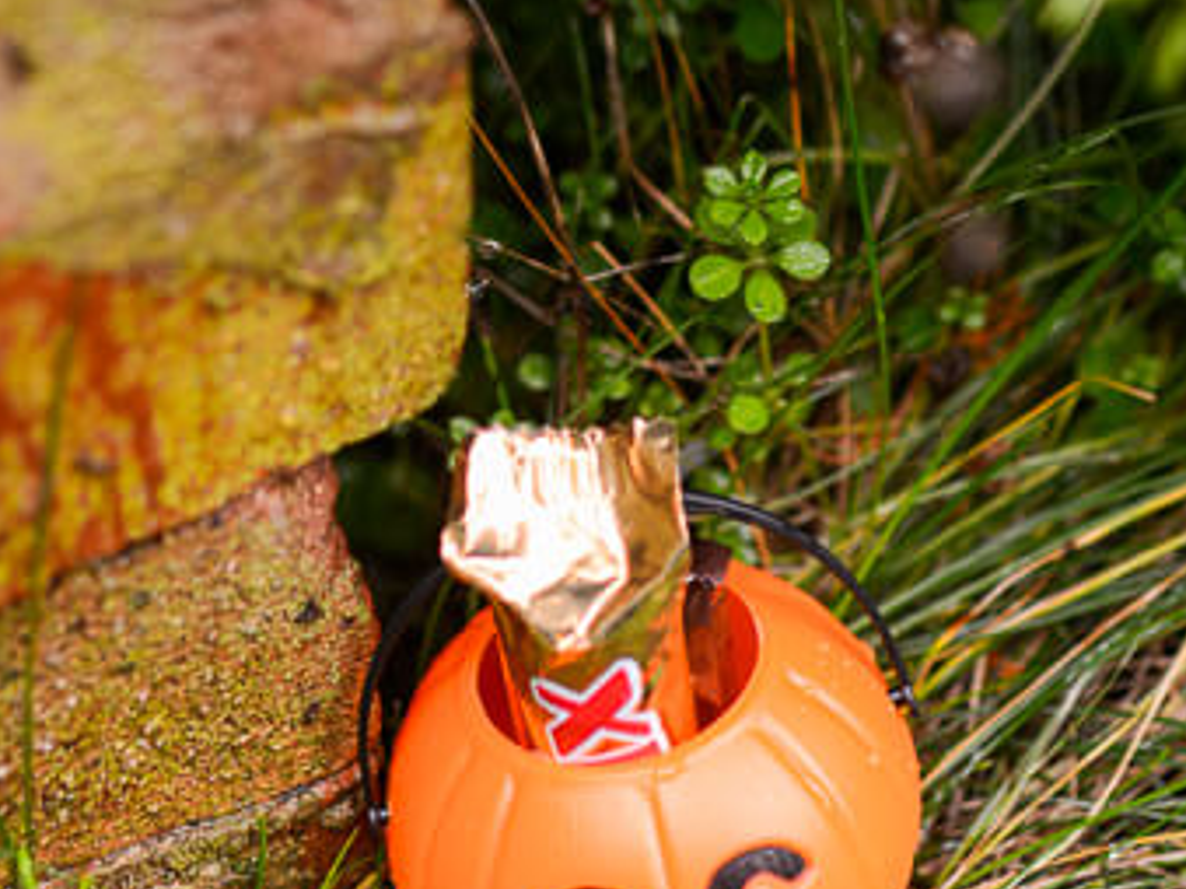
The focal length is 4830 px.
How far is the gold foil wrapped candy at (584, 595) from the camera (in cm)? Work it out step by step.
Edge pixels: (567, 429), (567, 766)
Physical size ≈ 3.7 cm
Size in the image = 766 − 429 = 337 px
Distance from the camera = focal length × physical size / size in the image = 4830 × 3.7 / 337 = 53.0 cm
